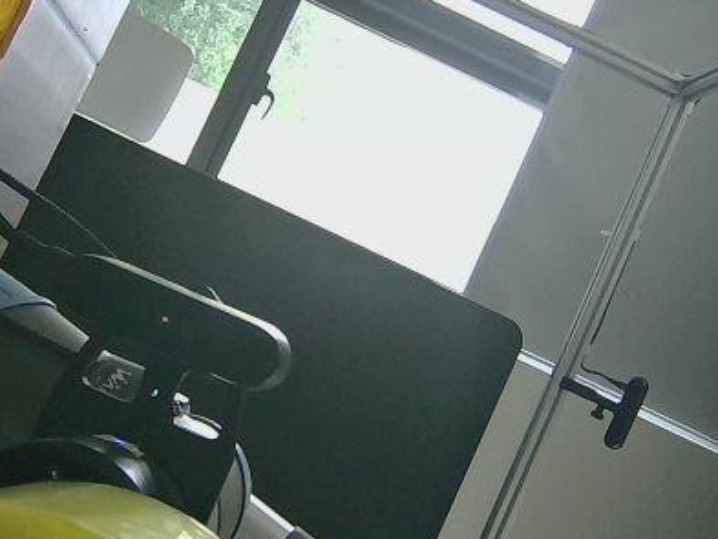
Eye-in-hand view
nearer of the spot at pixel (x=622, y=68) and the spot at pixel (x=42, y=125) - the spot at pixel (x=42, y=125)
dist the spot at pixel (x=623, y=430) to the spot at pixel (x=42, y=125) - 1.01 meters
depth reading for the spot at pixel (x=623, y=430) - 1.37 meters
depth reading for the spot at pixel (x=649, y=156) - 1.46 meters
